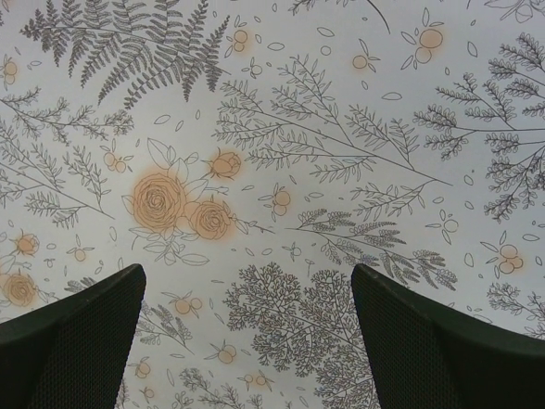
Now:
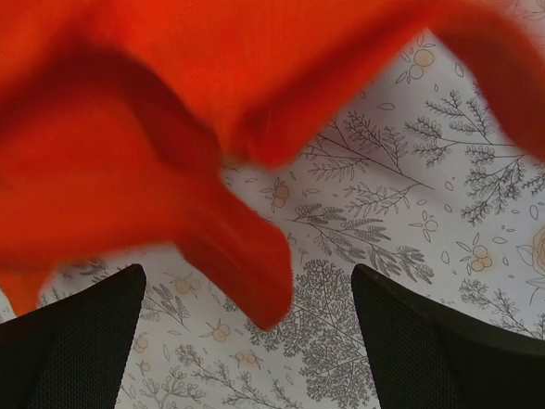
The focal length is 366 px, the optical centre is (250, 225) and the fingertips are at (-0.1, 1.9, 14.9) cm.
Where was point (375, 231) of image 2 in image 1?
[388, 235]
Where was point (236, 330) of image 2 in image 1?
[243, 350]
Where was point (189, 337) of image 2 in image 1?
[193, 359]
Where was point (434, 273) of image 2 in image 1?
[457, 278]
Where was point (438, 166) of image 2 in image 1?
[455, 158]
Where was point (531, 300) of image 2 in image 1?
out of view
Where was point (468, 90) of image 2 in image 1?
[484, 70]
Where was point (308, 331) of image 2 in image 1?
[320, 348]
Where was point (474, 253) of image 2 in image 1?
[501, 254]
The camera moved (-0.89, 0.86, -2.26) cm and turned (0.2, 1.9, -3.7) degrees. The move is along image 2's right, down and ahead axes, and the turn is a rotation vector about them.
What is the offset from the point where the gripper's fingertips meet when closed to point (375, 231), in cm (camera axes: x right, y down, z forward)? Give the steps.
Match in image 1: (388, 235)
Lens distortion: small
Corrected for the turn = (388, 235) rotated by (-0.2, -1.9, 3.7) degrees = (373, 245)
Disparity in y = 245 − 231 = 14 px
Pixels from centre = 245 − 225 = 20 px
Depth = (focal length × move down − pixels from centre × move ahead) / disparity = (366 × 0.86 − 20 × (-2.26)) / 14 = (314.76 − (-45.2)) / 14 = 359.96 / 14 = 25.7 cm
Right of the camera = (x − centre x) × depth / focal length = (375 − 250) × 25.7 / 366 = 8.8 cm
Down from the camera = (y − centre y) × depth / focal length = (231 − 225) × 25.7 / 366 = 0.4 cm
From the fingertips = (right, down, depth) − fingertips = (8.8, 0.4, 25.7) − (-0.1, 1.9, 14.9) = (8.9, -1.5, 10.8) cm
Between the fingers? no
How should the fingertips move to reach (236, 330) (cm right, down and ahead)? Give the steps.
Match in image 1: (243, 350)
Lens distortion: small
Corrected for the turn = (243, 350) rotated by (-0.2, -1.9, 3.7) degrees = (223, 351)
Disparity in y = 351 − 330 = 21 px
Pixels from centre = 351 − 225 = 126 px
Depth = (focal length × move down − pixels from centre × move ahead) / disparity = (366 × 0.86 − 126 × (-2.26)) / 21 = (314.76 − (-284.76)) / 21 = 599.52 / 21 = 28.5 cm
Right of the camera = (x − centre x) × depth / focal length = (236 − 250) × 28.5 / 366 = -1.1 cm
Down from the camera = (y − centre y) × depth / focal length = (330 − 225) × 28.5 / 366 = 8.2 cm
From the fingertips = (right, down, depth) − fingertips = (-1.1, 8.2, 28.5) − (-0.1, 1.9, 14.9) = (-1.0, 6.3, 13.6) cm
Between the fingers? no
